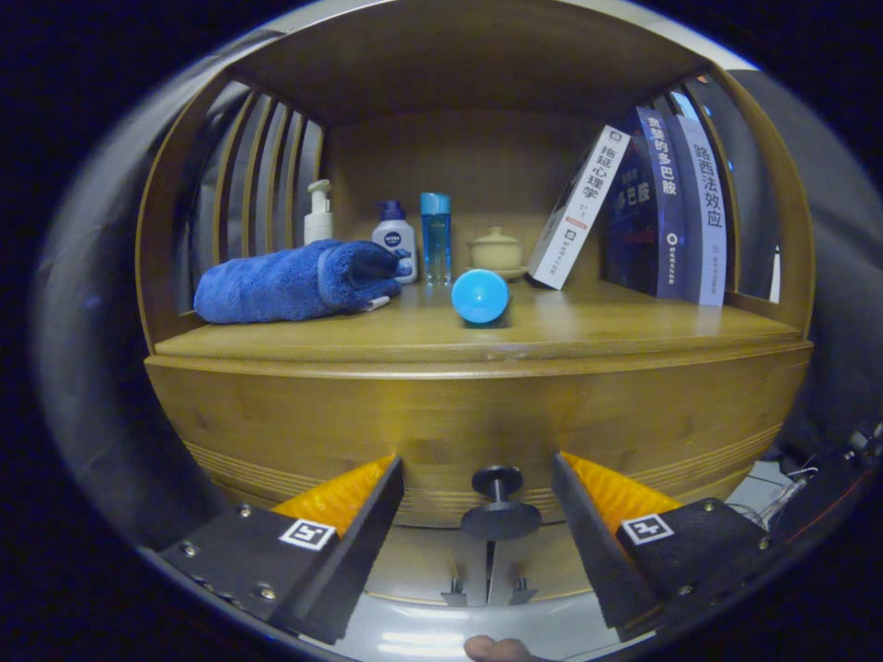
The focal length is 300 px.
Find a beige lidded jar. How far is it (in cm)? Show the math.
Pixel: (496, 250)
Endpoints: (469, 248), (521, 248)
Apparent size = 521 - 469 = 52 px
Physical size ≈ 6.6 cm
Depth = focal length · physical size / apparent size = 300 · 6.6 / 52 = 38.1 cm
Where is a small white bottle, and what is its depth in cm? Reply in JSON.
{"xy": [395, 239], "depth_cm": 37.6}
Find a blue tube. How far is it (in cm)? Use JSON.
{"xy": [436, 237], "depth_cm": 36.6}
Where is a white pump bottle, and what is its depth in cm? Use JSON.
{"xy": [318, 213], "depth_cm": 32.8}
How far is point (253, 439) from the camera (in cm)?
13.9
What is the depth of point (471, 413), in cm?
13.4
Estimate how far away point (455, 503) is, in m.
0.15
